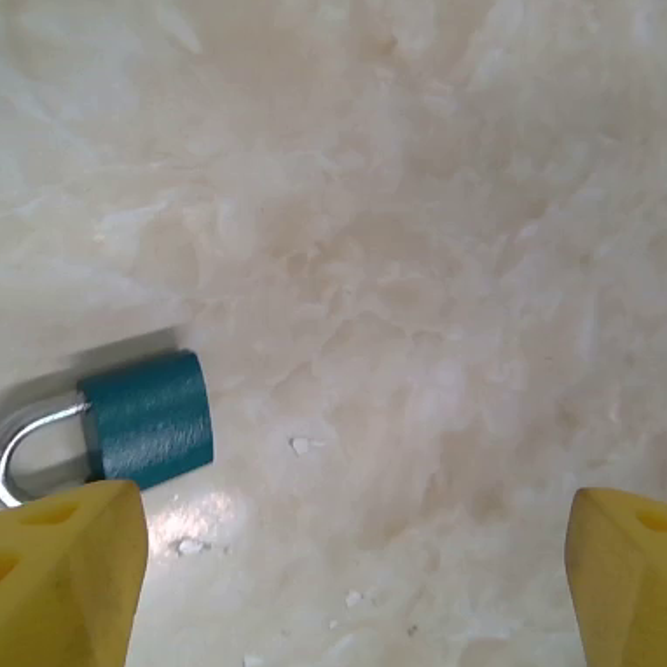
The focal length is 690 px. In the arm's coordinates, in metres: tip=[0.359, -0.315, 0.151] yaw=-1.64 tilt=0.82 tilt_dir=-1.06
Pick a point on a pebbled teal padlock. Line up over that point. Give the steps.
Pebbled teal padlock: pixel (144, 411)
Where the gripper would land: (40, 374)
Offset right in the picture ≈ 0.024 m
Offset up in the picture ≈ -0.011 m
Picture right, in the arm's axes = (cos(yaw), sin(yaw)) = (cos(-1.64), sin(-1.64)) = (-0.069, -0.998)
Picture up, in the arm's axes = (-sin(yaw), cos(yaw)) = (0.998, -0.069)
Move = offset right × picture right + offset up × picture up = 0.024 × (-0.069, -0.998) + (-0.011) × (0.998, -0.069) = (-0.013, -0.023) m
New position = tip + move = (0.359, -0.315) + (-0.013, -0.023) = (0.346, -0.338) m
Length of the move = √((-0.013)² + (-0.023)²) = 0.026 m
Lined up to begin with (within 0.02 m)? 0.026 ≥ 0.02, so no
